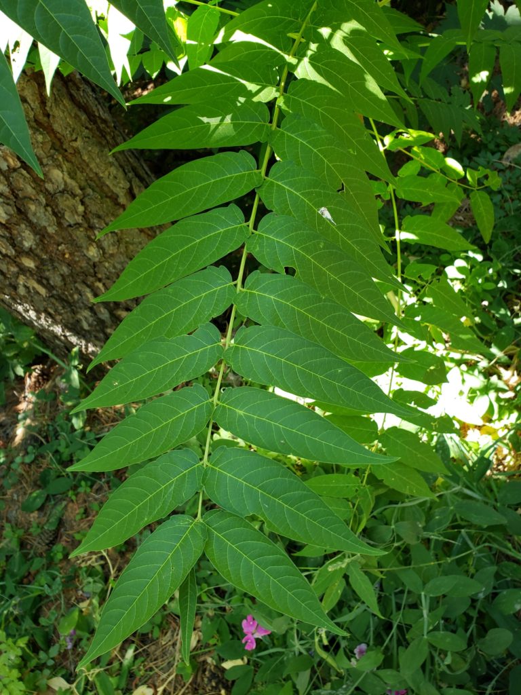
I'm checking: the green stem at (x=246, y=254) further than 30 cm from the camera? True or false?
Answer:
true
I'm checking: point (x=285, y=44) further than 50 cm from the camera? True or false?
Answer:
true
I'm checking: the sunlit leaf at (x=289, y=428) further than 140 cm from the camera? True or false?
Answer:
false
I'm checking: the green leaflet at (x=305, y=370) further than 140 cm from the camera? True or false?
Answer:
false
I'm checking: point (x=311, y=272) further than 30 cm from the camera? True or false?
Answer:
true
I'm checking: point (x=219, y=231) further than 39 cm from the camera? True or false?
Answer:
true
